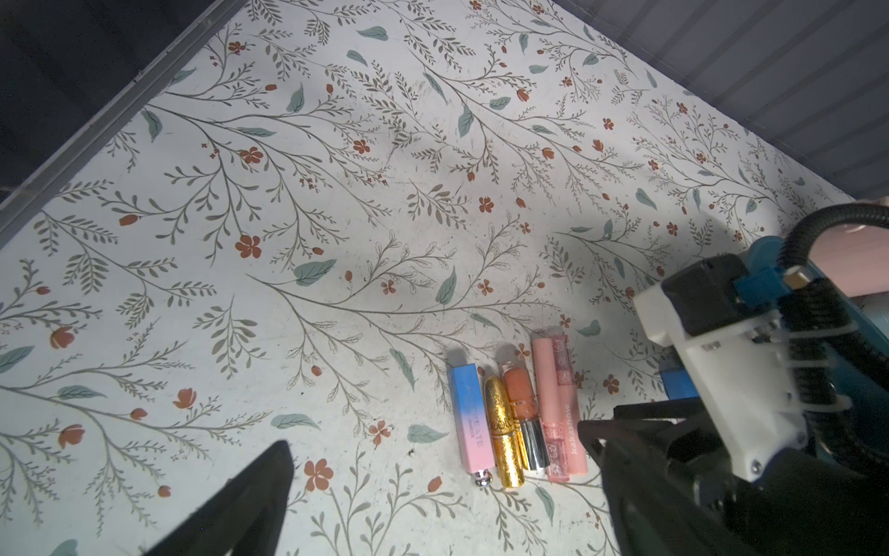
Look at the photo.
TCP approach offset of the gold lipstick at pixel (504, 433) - 3.9in.
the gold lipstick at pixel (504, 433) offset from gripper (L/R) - 1.8in right.
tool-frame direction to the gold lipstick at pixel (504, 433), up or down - Down.
